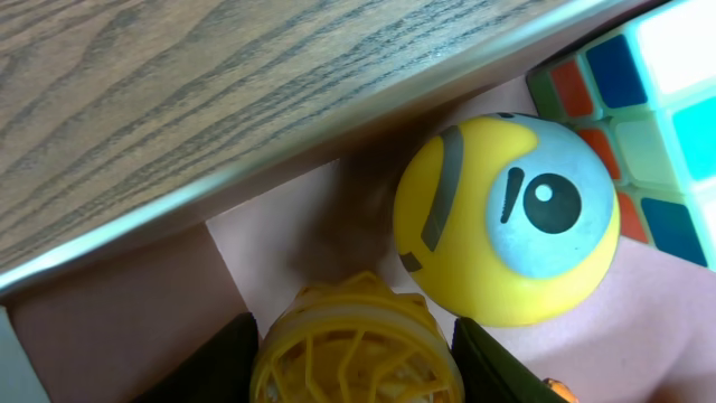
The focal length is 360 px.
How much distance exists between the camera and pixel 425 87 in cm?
13.0

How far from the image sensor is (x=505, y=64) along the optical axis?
127 millimetres

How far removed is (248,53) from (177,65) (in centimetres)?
2.9

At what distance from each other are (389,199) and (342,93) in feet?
0.140

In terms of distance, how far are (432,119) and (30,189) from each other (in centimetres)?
16.6

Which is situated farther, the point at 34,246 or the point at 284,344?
the point at 34,246

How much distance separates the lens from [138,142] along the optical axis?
0.142 m

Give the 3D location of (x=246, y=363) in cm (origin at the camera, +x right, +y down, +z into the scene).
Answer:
(-2.6, 3.6, 8.2)

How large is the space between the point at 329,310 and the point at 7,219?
160 millimetres

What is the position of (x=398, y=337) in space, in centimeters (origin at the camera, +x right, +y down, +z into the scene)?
(0.8, 2.8, 7.7)

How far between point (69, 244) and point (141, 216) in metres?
0.036

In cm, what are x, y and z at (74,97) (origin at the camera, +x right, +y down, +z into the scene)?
(-11.3, -4.2, 14.2)

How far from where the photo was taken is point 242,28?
0.133 metres

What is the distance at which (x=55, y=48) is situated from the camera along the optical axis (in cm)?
14.0

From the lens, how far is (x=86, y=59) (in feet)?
0.459

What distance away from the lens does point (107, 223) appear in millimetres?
148

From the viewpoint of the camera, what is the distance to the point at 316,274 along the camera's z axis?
143 millimetres

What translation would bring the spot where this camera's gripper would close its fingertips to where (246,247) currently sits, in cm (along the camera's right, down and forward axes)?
(-4.4, -1.6, 4.9)

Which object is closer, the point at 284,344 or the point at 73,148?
the point at 284,344

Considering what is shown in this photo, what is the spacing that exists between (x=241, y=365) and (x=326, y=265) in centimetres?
6.6

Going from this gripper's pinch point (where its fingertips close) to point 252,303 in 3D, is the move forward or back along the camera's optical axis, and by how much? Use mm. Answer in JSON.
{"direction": "forward", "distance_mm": 52}

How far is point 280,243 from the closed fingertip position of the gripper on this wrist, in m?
0.059

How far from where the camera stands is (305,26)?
0.431ft

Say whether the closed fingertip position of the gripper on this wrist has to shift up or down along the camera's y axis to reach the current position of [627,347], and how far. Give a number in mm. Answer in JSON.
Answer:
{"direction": "down", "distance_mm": 21}
